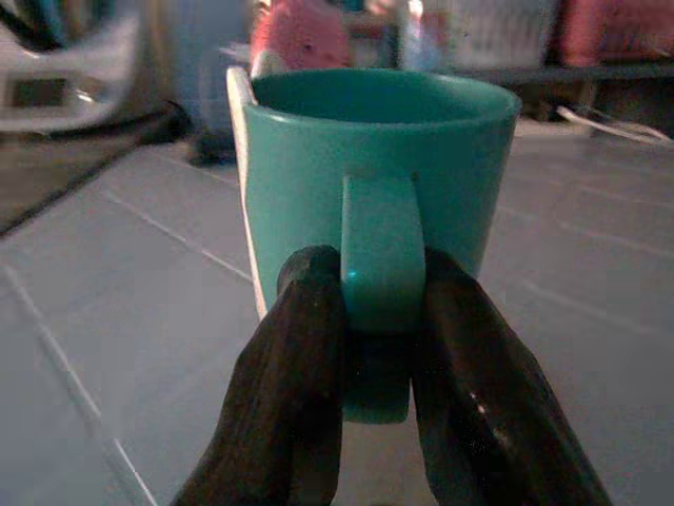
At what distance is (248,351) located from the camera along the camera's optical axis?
0.217 feet

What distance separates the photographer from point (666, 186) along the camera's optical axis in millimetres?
423

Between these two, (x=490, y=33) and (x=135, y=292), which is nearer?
(x=135, y=292)

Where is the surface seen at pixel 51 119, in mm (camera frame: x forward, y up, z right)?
(645, 195, -432)

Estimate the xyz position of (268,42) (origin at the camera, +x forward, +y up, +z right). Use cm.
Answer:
(53.8, 25.9, -8.6)

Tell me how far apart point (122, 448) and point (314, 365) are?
0.143 metres

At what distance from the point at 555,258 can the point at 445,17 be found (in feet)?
1.215

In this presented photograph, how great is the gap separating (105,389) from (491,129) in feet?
0.627

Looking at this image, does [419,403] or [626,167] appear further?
[626,167]

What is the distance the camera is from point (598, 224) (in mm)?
346

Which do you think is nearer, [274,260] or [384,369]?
[384,369]

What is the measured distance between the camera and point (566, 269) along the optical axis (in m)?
0.281

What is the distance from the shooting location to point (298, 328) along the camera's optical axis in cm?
6.5

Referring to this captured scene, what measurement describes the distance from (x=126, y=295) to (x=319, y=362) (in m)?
0.237

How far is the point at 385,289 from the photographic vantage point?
7.1cm

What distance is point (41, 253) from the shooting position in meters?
0.318

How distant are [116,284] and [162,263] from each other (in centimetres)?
3.4

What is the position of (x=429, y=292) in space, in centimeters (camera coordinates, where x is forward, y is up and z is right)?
(7.1, -0.7, 1.5)

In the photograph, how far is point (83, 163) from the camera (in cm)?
53.0

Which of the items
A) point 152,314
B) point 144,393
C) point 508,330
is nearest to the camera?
point 508,330

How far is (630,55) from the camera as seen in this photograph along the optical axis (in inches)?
25.81

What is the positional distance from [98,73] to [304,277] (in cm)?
74.6

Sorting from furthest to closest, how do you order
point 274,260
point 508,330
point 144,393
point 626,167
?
point 626,167
point 144,393
point 274,260
point 508,330
